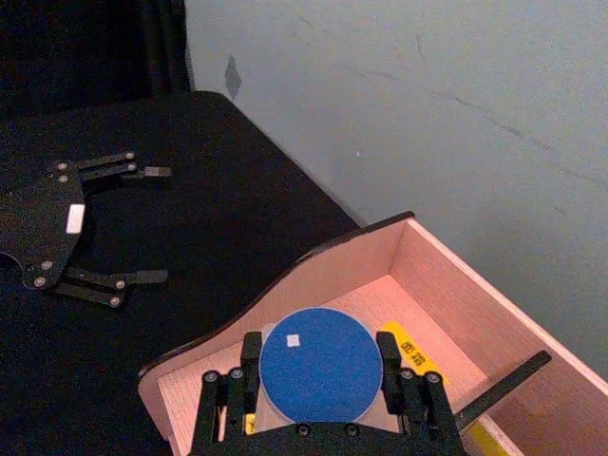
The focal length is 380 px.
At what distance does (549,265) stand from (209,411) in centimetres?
26.1

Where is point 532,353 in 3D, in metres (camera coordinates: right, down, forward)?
(0.118, 0.064, 0.190)

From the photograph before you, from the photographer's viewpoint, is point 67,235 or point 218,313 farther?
point 218,313

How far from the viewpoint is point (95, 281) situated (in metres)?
0.217

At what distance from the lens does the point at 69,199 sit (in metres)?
0.233

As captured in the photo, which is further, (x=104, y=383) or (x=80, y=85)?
(x=80, y=85)

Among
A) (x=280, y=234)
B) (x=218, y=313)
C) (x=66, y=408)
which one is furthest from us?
(x=280, y=234)

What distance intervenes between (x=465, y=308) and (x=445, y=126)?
0.523ft

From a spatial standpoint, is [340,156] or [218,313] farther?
[340,156]

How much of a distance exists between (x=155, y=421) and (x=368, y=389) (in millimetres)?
166

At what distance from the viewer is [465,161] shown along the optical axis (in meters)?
0.303

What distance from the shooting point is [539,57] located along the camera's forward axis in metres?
0.232

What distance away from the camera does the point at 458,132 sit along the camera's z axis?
299 millimetres

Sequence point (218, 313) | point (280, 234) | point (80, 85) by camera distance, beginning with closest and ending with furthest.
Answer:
point (218, 313) → point (280, 234) → point (80, 85)

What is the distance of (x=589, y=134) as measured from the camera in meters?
0.222

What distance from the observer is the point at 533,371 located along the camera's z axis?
0.573ft

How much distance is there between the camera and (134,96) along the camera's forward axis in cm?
80.2

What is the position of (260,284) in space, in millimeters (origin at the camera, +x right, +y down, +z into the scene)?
(-41, 56, 373)

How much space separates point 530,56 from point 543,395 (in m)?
0.202

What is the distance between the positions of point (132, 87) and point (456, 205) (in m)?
0.732

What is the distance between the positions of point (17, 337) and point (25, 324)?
0.013 metres

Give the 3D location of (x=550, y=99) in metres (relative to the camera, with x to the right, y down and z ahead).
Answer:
(0.157, -0.081, 0.234)

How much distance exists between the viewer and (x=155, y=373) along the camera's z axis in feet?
0.680
